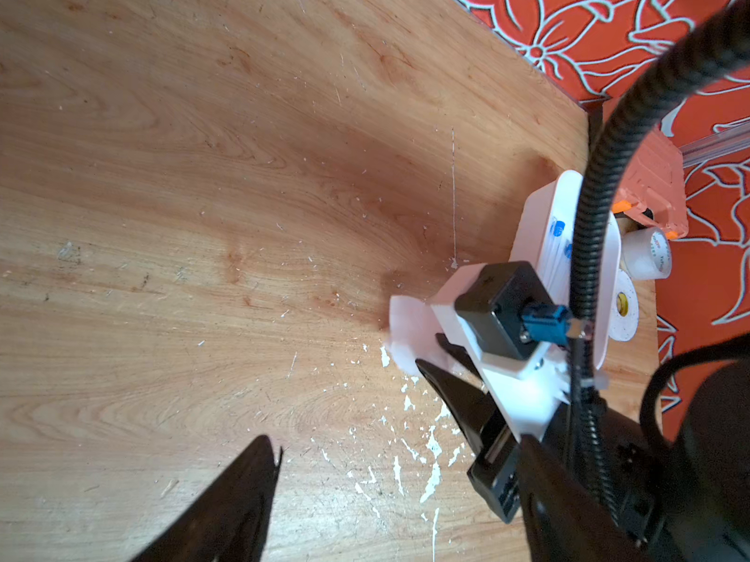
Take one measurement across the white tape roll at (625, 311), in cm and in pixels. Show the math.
Real size ≈ 11.6 cm
Opposite edges: (621, 341), (630, 278)
Size in pixels = √((630 − 621)² + (341 − 278)²) = 64 px
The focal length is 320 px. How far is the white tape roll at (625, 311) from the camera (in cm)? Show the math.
Distance from the camera = focal length × real size / size in pixels = 320 × 11.6 / 64 = 58.0 cm
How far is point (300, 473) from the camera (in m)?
0.276
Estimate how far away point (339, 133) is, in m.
0.336
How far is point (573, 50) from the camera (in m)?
0.543
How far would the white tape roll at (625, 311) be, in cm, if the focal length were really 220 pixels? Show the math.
Distance from the camera = focal length × real size / size in pixels = 220 × 11.6 / 64 = 39.9 cm
